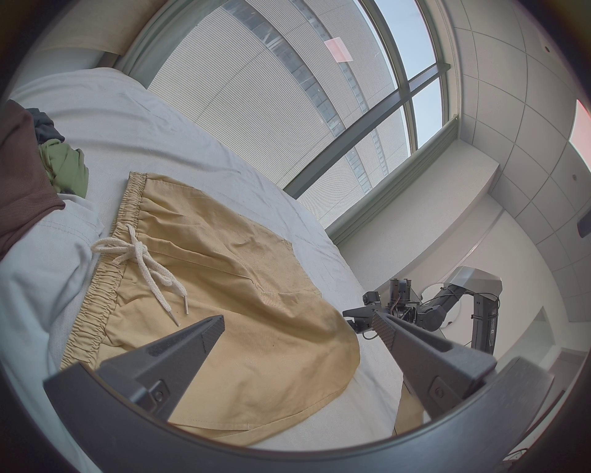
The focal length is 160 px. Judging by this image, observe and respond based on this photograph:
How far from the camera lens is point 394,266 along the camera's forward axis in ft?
6.01

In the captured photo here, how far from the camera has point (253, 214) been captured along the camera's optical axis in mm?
499

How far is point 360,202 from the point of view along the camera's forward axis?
1849mm

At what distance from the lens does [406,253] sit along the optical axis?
179.0cm

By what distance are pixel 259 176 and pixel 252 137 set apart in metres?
0.36

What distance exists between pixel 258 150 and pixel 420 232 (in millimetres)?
2088

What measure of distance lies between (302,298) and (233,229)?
0.21 meters

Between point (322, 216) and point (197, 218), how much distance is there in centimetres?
166.3

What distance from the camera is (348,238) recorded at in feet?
7.12

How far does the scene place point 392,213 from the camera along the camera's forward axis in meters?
1.97

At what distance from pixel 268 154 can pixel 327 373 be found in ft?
4.32

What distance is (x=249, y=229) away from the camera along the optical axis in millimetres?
369

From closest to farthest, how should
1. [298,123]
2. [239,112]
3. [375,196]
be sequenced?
1. [239,112]
2. [298,123]
3. [375,196]

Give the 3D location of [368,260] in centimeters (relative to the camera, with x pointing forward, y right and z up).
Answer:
(200.2, 97.8, -32.1)

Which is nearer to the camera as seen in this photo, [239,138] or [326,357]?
[326,357]

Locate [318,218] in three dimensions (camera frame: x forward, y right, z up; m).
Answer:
(1.830, 0.268, 0.204)

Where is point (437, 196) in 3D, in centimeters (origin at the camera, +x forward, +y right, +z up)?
(170.1, 194.3, 54.2)

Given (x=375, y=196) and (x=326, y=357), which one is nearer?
(x=326, y=357)

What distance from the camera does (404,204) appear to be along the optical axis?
192.0cm

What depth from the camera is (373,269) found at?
1.95 meters

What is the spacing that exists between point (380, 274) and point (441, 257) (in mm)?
1315

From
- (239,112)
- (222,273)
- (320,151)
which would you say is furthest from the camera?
(320,151)

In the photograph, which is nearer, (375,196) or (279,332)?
(279,332)
